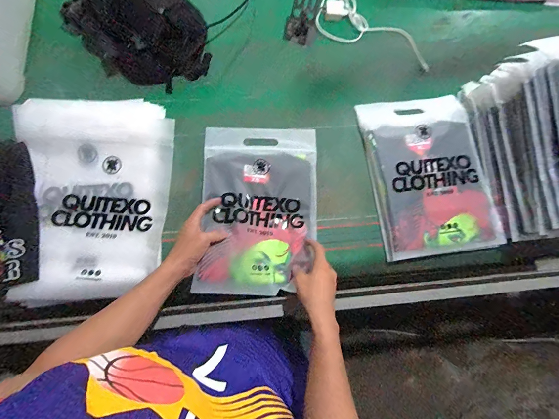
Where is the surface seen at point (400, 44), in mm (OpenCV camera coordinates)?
(302, -412, 713)

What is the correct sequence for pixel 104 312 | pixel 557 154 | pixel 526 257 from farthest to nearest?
1. pixel 526 257
2. pixel 557 154
3. pixel 104 312

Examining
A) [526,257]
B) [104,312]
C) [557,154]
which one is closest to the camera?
[104,312]

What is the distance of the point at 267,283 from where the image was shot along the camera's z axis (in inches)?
22.49

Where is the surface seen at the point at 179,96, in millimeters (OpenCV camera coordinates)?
(-234, -264, 660)

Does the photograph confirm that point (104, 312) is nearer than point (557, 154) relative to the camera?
Yes

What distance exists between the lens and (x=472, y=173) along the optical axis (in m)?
0.629

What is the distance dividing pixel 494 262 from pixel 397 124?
36.0 cm

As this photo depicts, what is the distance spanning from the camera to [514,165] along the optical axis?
58.4 centimetres

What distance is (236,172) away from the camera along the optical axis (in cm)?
61.4

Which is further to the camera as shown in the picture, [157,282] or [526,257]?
[526,257]

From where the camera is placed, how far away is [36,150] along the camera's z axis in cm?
56.9

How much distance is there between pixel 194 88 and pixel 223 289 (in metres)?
0.463

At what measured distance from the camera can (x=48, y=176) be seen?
1.861ft

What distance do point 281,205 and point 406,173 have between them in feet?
0.903

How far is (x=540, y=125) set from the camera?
53.7 centimetres

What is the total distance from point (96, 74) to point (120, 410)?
675 mm

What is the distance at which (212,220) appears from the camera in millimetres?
560

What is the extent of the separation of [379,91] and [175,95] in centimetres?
51.5

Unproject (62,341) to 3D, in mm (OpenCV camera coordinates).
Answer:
(-305, 185, 403)

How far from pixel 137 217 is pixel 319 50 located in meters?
0.597

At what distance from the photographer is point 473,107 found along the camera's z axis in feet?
2.161

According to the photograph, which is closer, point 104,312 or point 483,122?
point 104,312
